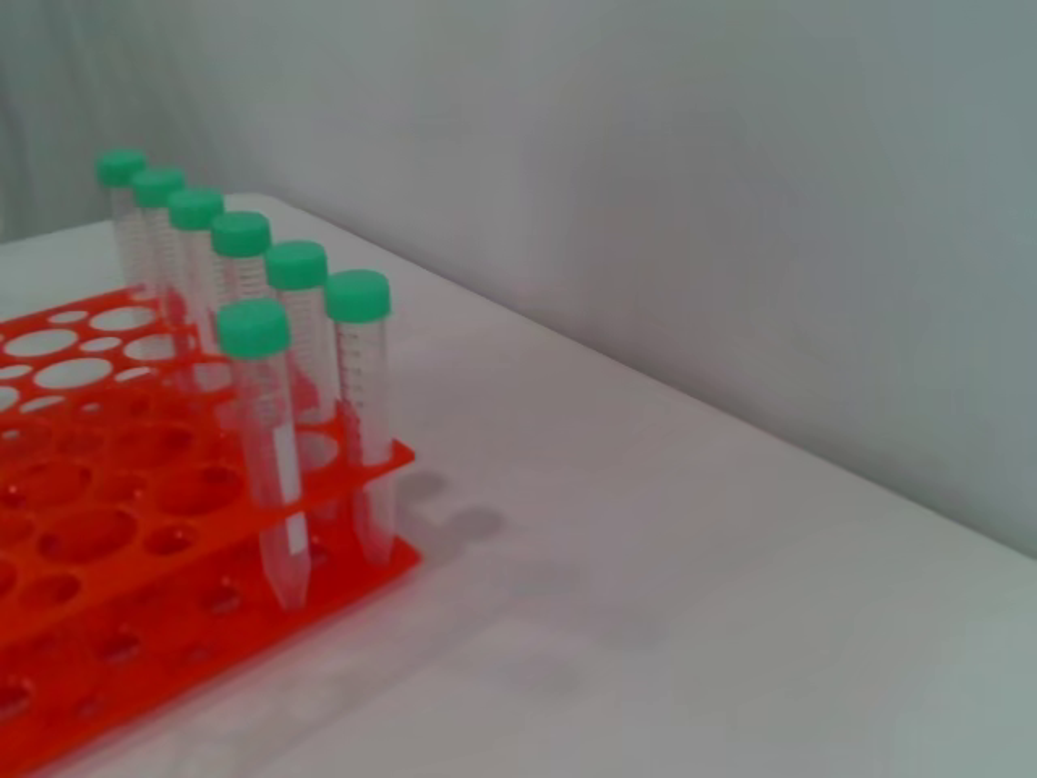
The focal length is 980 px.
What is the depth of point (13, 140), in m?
1.126
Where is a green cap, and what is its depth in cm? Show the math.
Position in the image: (354, 292)
Opposite edges: (324, 296), (389, 296)
Apparent size = 389 − 324 = 65 px
Real size ≈ 2.0 cm
Distance = focal length × real size / apparent size = 980 × 2.0 / 65 = 30.2 cm
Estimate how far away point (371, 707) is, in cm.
33.2
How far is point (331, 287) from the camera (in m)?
0.303
